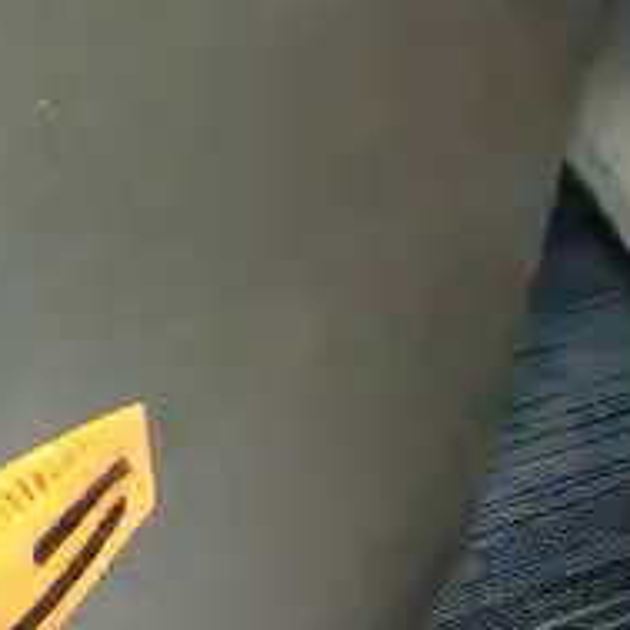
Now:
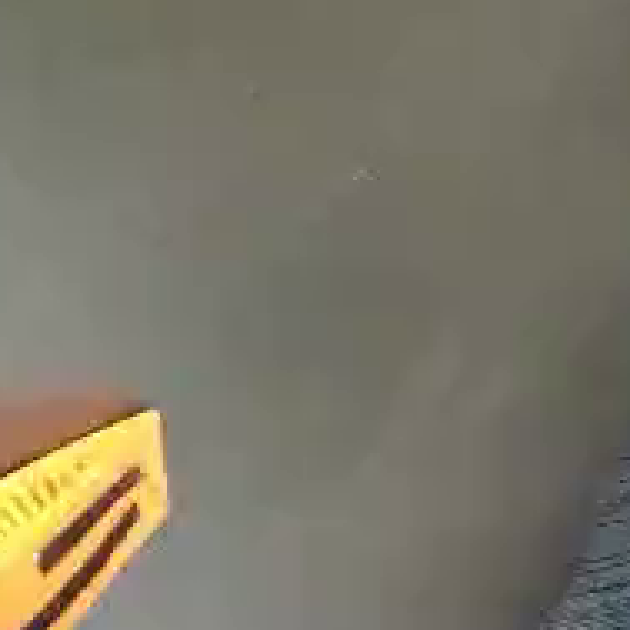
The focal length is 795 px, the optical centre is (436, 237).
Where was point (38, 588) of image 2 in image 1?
moved
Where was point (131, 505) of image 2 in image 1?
moved
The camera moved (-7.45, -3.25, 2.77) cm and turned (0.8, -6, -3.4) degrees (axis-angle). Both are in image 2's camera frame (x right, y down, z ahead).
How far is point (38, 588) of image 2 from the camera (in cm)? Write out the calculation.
In image 1: it moved, so can't triangulate
Depth ≈ 13.9 cm
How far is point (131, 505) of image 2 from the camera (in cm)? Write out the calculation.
In image 1: it moved, so can't triangulate
Depth ≈ 17.4 cm
